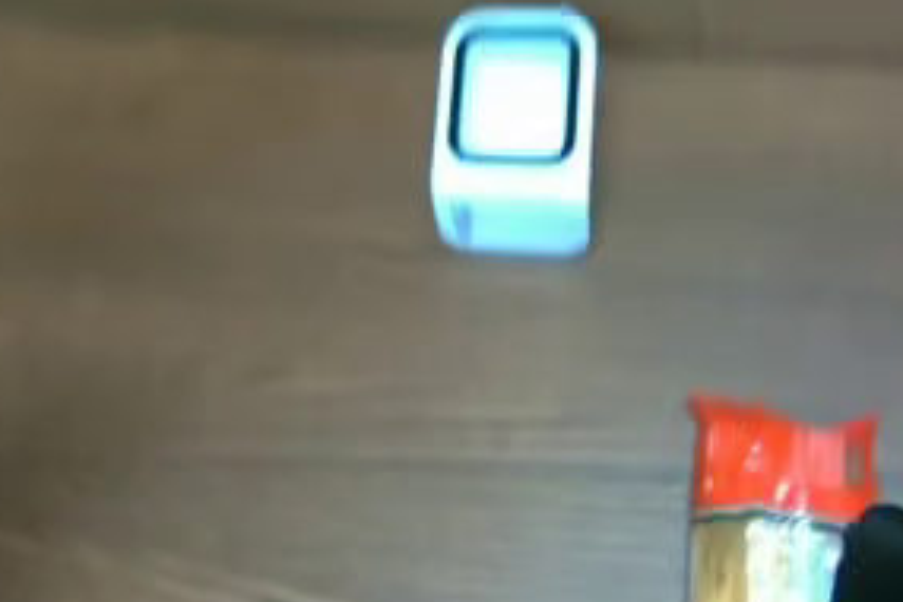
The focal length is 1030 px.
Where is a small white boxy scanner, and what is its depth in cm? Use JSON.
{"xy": [518, 96], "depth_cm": 58.1}
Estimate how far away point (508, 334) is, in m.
0.59
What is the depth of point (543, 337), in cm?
58.2
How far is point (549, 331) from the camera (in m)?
0.58
